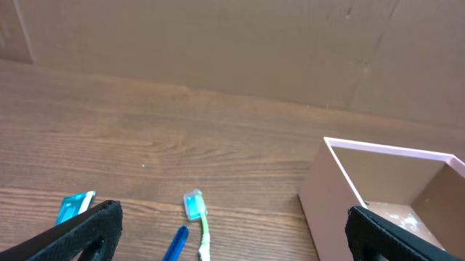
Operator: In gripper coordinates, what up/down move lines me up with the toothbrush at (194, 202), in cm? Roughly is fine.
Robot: down 13
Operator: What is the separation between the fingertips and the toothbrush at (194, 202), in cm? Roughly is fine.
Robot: 20
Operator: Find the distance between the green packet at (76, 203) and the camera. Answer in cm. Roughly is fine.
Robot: 26
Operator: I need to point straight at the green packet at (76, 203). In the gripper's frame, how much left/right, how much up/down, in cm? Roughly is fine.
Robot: left 17, down 11
